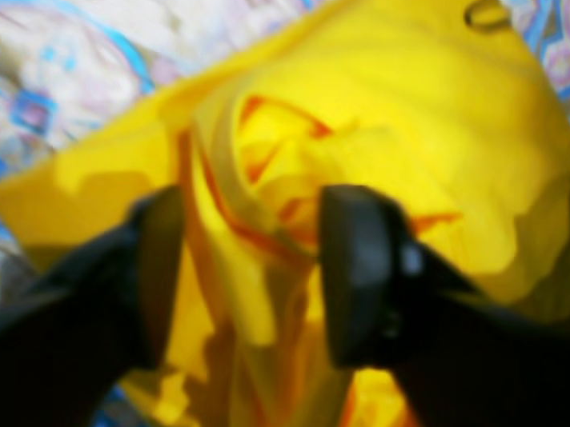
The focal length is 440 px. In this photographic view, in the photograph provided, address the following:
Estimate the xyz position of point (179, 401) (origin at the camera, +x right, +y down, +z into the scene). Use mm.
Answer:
(-38, 68, 151)

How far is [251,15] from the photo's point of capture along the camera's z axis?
0.643 feet

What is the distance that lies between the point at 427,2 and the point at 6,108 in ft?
0.578

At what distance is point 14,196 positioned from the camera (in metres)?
0.144

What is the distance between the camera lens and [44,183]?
0.474 feet

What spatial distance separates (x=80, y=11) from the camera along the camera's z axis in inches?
6.45

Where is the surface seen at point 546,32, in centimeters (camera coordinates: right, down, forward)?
(16.2, -11.2, 28.4)

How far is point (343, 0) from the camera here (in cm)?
21.6

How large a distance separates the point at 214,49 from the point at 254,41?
19mm

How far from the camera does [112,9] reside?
169mm

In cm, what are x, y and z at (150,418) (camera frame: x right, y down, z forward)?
(-5.0, 7.5, 15.3)

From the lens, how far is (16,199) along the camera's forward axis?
144 millimetres

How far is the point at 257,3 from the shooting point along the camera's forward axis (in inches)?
7.79

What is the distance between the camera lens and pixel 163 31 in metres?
0.177
